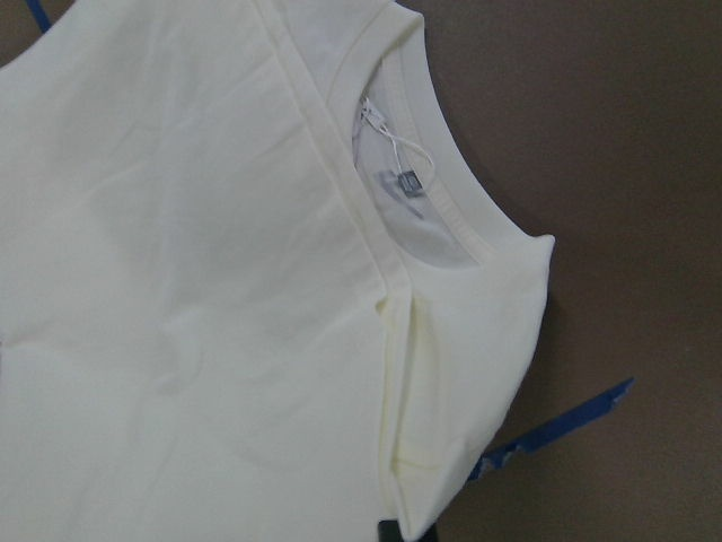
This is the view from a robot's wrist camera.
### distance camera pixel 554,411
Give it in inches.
11.0 in

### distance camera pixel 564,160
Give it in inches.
11.2 in

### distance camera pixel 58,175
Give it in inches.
14.5 in

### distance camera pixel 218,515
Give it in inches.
12.0 in

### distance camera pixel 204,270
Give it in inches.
13.2 in

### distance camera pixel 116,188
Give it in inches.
14.0 in

